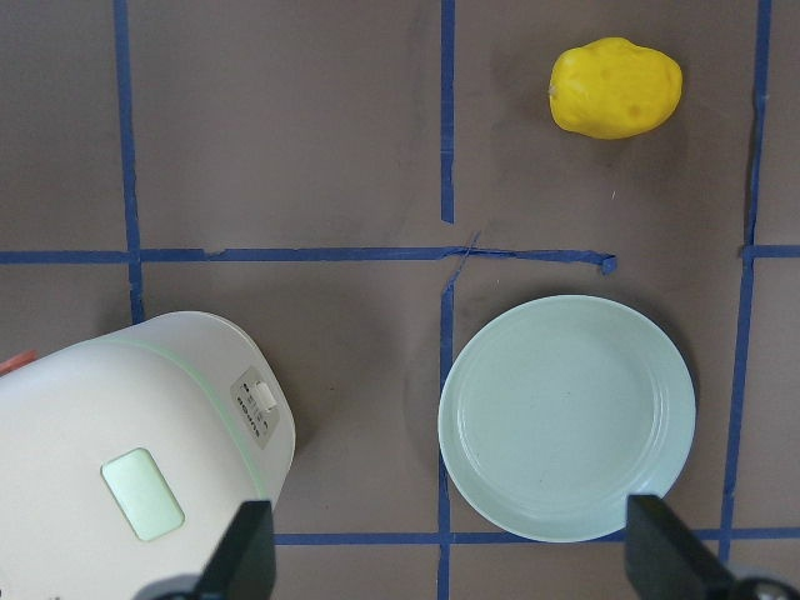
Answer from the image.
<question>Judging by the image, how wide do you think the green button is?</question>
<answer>26 mm.</answer>
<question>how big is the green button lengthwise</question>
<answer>44 mm.</answer>
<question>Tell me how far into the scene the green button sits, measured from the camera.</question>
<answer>282 mm.</answer>
